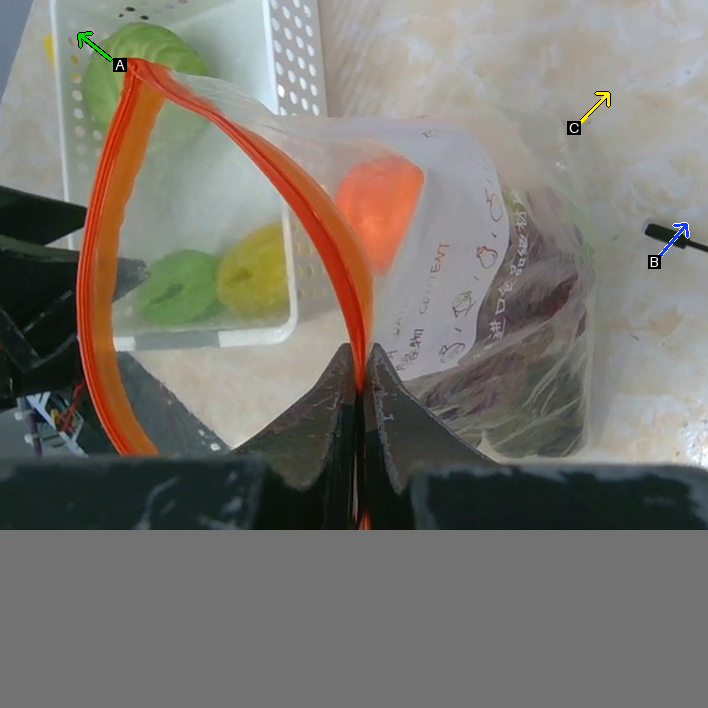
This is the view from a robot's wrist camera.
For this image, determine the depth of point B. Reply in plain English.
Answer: Point B has a depth from the camera of 307 millimetres.
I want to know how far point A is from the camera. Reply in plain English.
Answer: Seen from the camera, point A lies at a depth of 452 millimetres.
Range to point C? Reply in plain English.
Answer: From the lens, point C is about 327 millimetres away.
